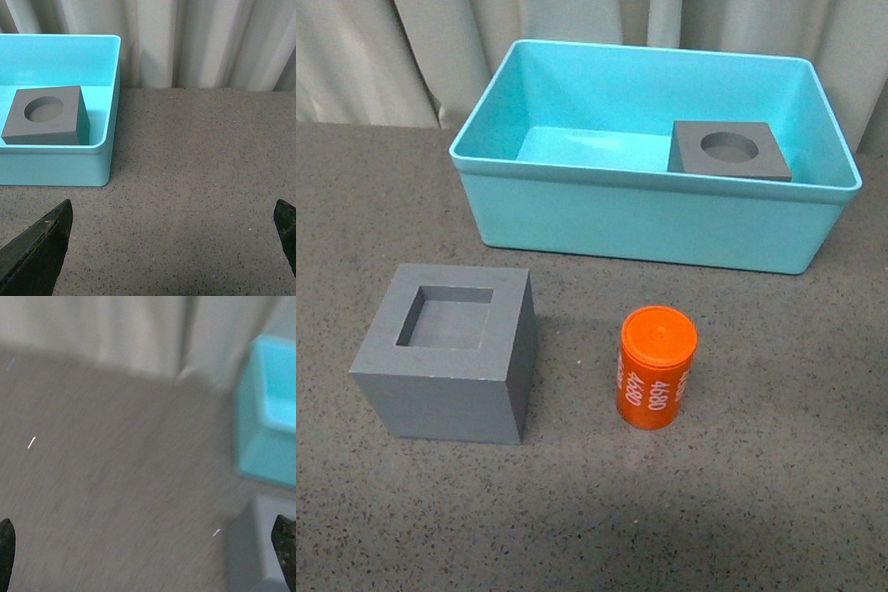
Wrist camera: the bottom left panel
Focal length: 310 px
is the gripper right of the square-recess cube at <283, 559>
No
